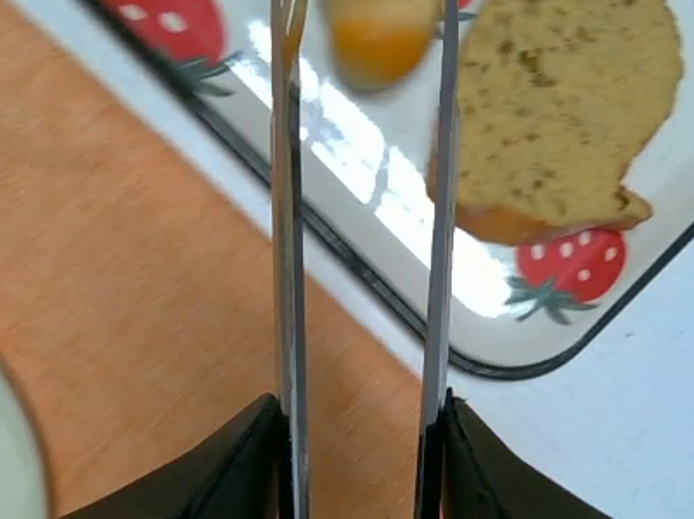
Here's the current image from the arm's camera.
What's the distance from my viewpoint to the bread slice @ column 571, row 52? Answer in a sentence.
The camera is separated from the bread slice @ column 571, row 52 by 261 mm.

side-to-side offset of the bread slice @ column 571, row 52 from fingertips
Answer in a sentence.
The left-right offset of the bread slice @ column 571, row 52 with respect to the end effector is 76 mm right.

